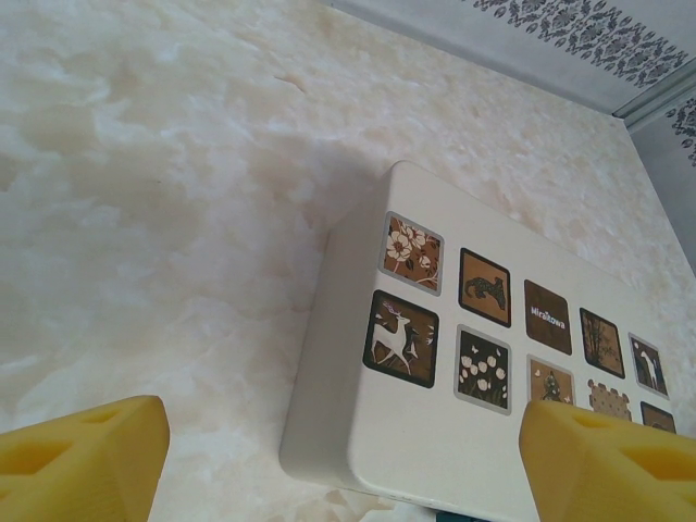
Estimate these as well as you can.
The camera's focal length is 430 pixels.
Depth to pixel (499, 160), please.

roughly 46.3 cm

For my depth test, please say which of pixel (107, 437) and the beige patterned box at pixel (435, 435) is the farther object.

the beige patterned box at pixel (435, 435)

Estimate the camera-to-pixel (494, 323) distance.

roughly 23.7 cm

